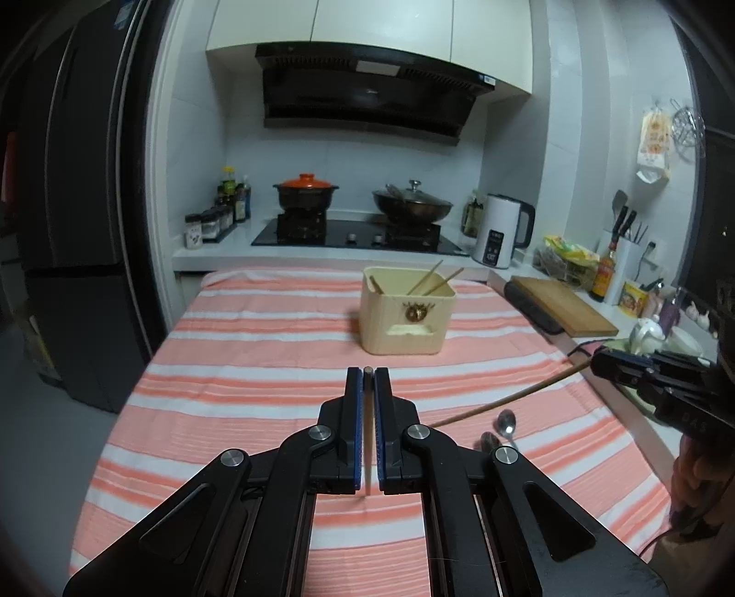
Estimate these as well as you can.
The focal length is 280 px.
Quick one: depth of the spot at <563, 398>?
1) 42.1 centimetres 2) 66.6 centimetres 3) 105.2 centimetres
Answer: 1
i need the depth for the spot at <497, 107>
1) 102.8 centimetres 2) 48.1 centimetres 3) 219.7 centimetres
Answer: 1
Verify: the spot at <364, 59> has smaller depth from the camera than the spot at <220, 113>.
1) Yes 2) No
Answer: 1
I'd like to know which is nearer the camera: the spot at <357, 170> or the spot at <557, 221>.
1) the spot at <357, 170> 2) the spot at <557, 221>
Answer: 2
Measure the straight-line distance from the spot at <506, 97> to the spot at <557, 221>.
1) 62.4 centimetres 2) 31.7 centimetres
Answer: 1
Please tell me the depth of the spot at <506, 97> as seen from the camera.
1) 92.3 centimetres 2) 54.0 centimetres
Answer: 1
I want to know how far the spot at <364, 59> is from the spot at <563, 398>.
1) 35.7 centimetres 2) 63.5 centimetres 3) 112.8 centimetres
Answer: 3
